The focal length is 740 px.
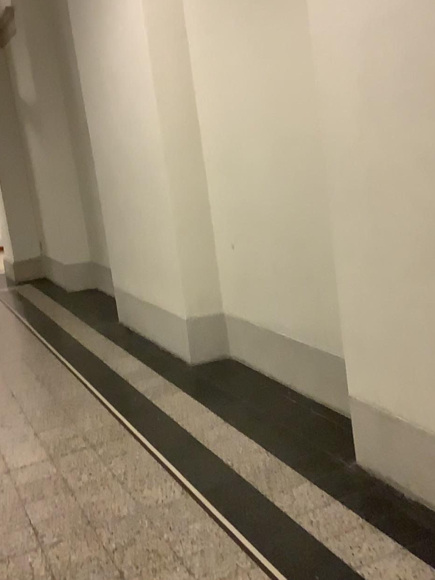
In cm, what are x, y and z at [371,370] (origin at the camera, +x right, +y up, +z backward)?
(59, -31, -289)

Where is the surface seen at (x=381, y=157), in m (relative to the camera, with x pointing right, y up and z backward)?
(0.57, 0.46, -2.55)

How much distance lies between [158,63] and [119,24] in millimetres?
428

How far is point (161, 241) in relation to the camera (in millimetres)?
4770

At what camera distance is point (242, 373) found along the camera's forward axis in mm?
4496

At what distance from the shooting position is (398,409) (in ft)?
9.09

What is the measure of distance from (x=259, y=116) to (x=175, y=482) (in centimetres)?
187

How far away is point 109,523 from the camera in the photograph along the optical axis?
289 cm

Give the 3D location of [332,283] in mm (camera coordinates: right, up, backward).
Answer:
(531, 32, -3428)

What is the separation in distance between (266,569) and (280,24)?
2.37 meters

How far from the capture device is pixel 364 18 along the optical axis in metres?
2.46

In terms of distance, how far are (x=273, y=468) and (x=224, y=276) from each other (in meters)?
1.70

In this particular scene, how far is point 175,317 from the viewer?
480cm

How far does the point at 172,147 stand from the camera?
4564mm

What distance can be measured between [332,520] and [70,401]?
2.11 m

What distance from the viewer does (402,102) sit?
7.80ft

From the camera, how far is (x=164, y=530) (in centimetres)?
279
